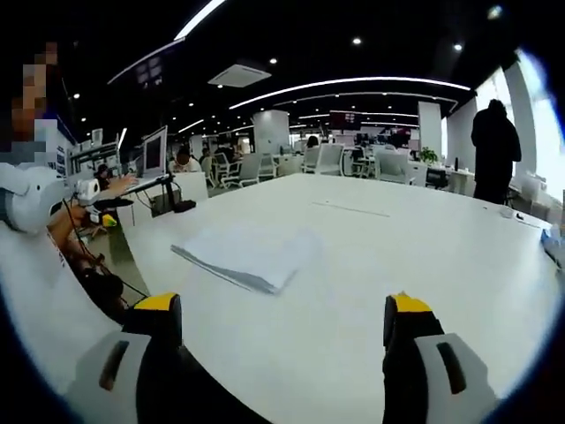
Seen from the camera, of the table at pixel (x=371, y=265) and the surface at (x=199, y=321) the further one is the table at pixel (x=371, y=265).
The surface at (x=434, y=142) appears at a camera distance of 381.6 cm.
Of the surface at (x=372, y=183) and the surface at (x=218, y=120), the one in front from the camera's view is the surface at (x=372, y=183).
Measured from the camera, the surface at (x=257, y=294) is 25.7 cm away.
Between the surface at (x=386, y=79) and the surface at (x=279, y=364), the one lying at greater depth is the surface at (x=386, y=79).
